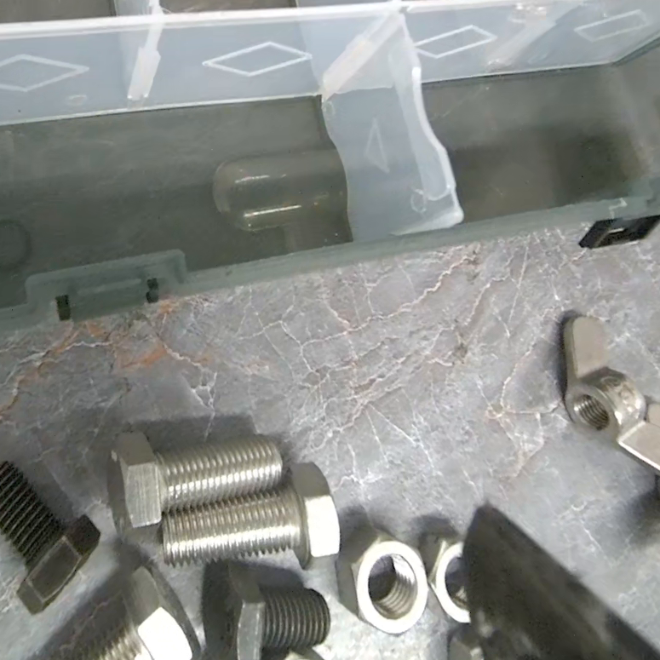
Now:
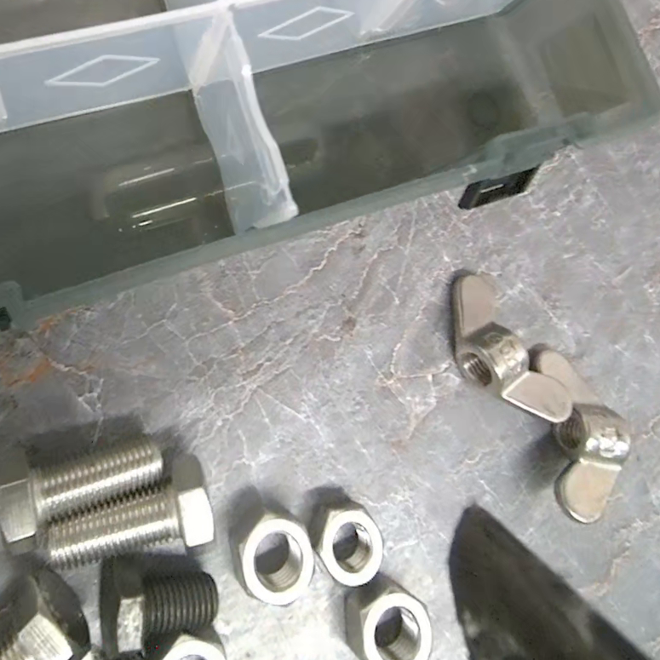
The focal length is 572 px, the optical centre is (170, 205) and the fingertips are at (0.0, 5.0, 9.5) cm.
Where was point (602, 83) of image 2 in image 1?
out of view
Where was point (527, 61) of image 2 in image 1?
[641, 114]
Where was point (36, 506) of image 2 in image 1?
[160, 493]
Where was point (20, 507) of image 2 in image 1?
[146, 492]
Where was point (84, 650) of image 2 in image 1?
[194, 656]
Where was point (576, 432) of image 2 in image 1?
out of view
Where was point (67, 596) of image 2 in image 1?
[172, 597]
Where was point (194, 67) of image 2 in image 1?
[331, 72]
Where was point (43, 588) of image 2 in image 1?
[159, 582]
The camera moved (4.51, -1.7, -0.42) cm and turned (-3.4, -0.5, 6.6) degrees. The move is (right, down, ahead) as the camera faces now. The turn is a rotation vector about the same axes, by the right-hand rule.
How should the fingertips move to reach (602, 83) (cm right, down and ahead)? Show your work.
In image 1: out of view, so can't triangulate
Estimated depth ≈ 20.7 cm
Right of the camera ≈ 15.6 cm
Down from the camera ≈ -4.2 cm
Offset = (right, down, depth) - fingertips = (15.6, -4.2, 20.7) - (0.0, 5.0, 9.5) = (15.6, -9.2, 11.2) cm
Is that point where the fingertips would close? no
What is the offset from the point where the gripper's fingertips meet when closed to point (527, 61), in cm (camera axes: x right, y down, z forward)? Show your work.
In image 1: (641, 114)
Lens distortion: small
Without the rotation = (641, 114) rotated by (3.4, 0.5, -6.6) degrees = (640, 23)
Parallax in x = 640 - 527 = 113 px
Pixels from centre = 640 - 170 = 470 px
Depth = (focal length · move right - pixels from centre · move ahead) / parallax = (572 · 4.51 - 470 · (-0.42)) / 113 = (2579.72 - (-197.4)) / 113 = 2777.12 / 113 = 24.6 cm
Right of the camera ≈ 15.3 cm
Down from the camera ≈ -5.8 cm
Offset = (right, down, depth) - fingertips = (15.3, -5.8, 24.6) - (0.0, 5.0, 9.5) = (15.3, -10.8, 15.1) cm
Is that point where the fingertips would close? no
